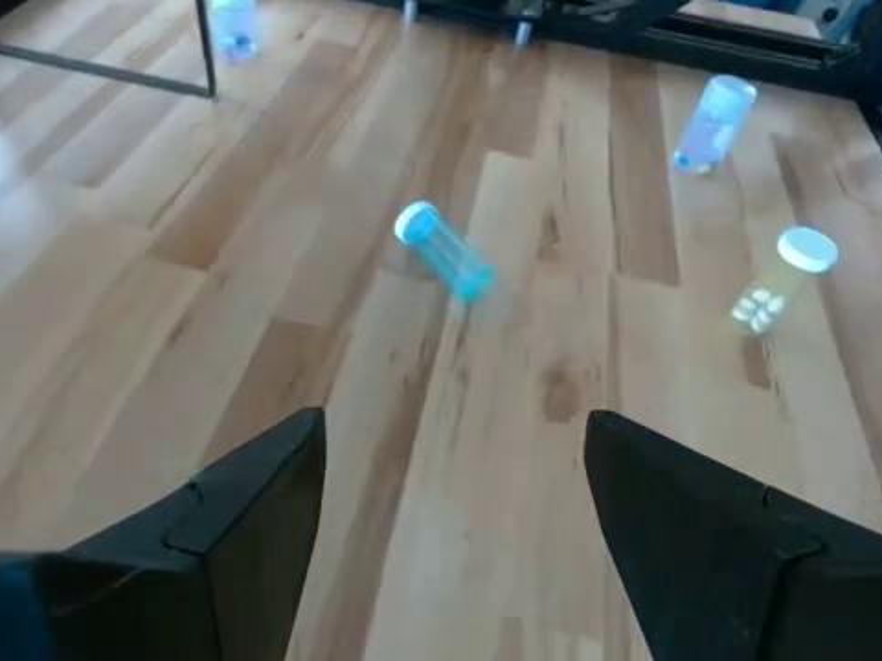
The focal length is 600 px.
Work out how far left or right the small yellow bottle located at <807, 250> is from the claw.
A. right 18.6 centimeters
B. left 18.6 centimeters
A
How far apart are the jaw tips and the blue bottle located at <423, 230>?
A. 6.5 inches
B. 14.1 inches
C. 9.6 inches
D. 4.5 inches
C
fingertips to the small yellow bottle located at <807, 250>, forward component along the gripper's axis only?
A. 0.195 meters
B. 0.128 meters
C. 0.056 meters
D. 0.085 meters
A
